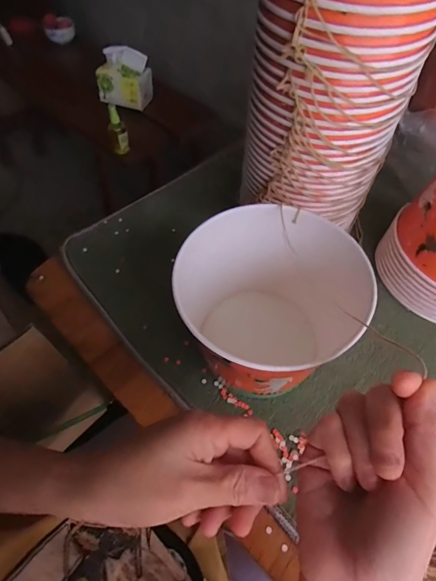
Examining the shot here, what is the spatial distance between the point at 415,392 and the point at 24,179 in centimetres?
161.6

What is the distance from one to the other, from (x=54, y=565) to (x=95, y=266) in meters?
0.33

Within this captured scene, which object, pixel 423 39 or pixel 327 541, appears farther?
pixel 423 39

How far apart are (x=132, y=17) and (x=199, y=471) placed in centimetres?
166.8

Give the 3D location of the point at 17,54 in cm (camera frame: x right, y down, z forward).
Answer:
(-72.5, -85.7, 124.4)

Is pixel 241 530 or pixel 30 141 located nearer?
pixel 241 530

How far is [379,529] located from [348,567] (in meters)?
0.03

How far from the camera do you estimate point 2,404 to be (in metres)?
0.50

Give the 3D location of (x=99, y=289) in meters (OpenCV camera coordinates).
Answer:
(-0.155, -0.001, 0.447)

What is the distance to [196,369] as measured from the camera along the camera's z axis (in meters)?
0.38

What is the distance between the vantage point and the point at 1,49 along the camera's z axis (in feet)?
3.97

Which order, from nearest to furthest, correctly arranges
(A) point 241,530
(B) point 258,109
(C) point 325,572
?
1. (C) point 325,572
2. (A) point 241,530
3. (B) point 258,109

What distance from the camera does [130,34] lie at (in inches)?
53.69

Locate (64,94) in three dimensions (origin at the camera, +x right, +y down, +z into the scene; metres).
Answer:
(-0.630, -0.803, 1.406)

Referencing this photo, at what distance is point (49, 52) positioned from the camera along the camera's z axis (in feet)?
4.24

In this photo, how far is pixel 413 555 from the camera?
0.541 ft

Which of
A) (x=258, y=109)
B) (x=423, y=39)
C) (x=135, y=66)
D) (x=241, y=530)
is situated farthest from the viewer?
(x=135, y=66)

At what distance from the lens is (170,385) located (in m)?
0.38

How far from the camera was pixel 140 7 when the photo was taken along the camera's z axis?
48.52 inches

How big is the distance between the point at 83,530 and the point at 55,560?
0.05 m

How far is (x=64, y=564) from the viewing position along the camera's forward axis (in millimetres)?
218

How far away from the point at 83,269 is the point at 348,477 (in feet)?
1.27

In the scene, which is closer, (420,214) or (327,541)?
(327,541)
